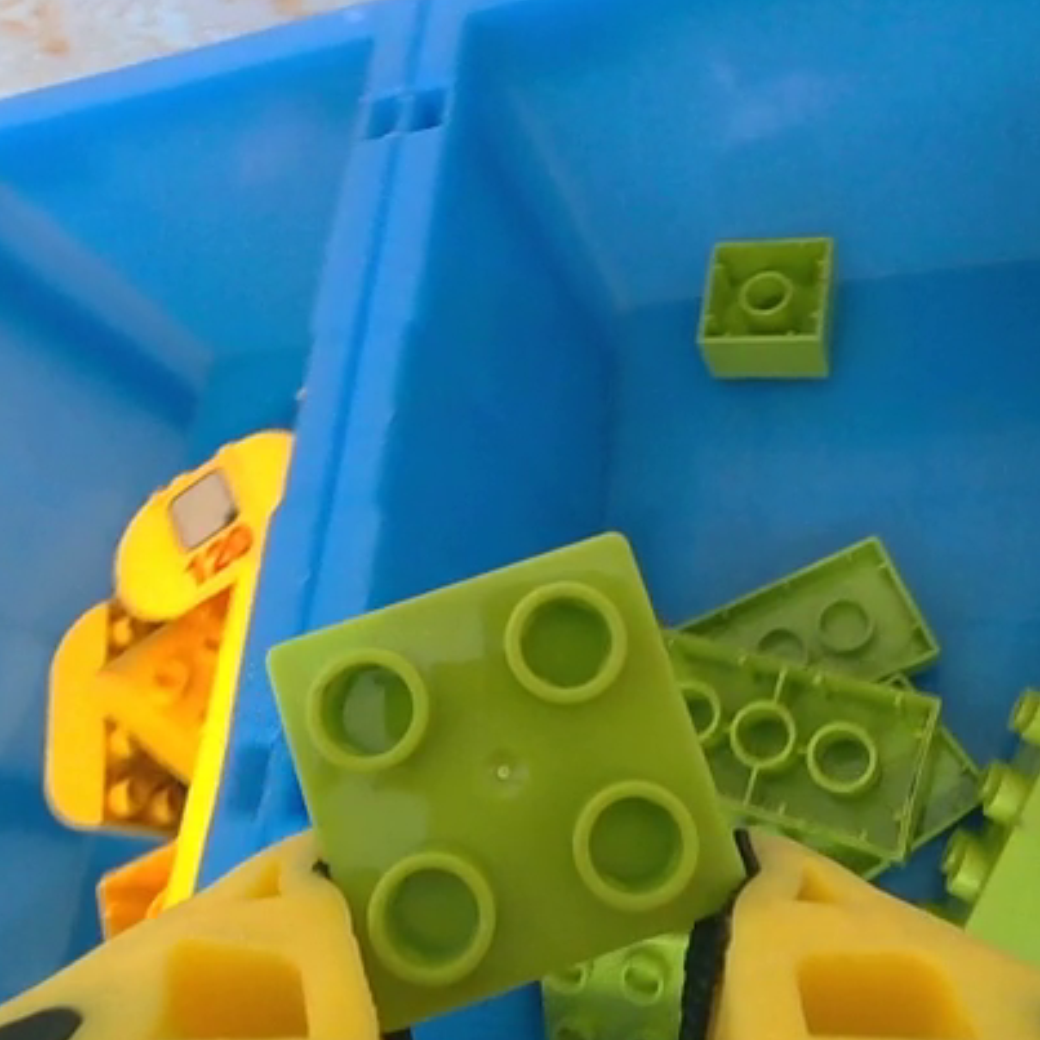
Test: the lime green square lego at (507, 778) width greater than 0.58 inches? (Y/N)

Y

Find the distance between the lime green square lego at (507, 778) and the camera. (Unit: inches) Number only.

3.2

